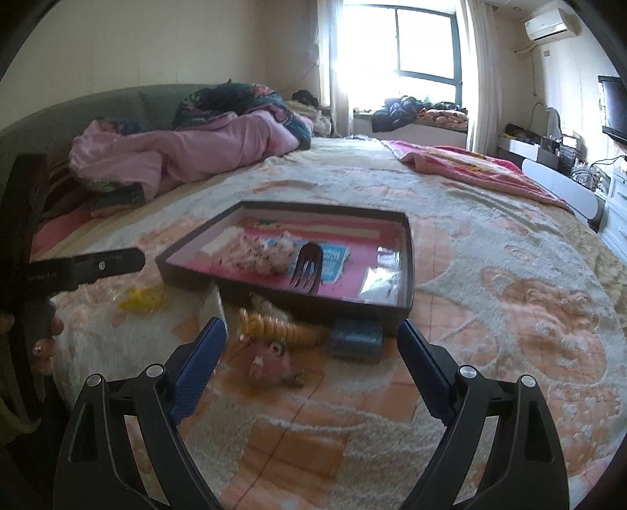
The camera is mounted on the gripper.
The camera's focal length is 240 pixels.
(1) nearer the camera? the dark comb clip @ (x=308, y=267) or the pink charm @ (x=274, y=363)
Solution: The pink charm
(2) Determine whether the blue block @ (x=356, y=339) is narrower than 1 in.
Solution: No
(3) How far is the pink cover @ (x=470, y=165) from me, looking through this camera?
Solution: About 33.6 in
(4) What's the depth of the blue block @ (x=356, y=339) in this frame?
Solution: About 6.8 in
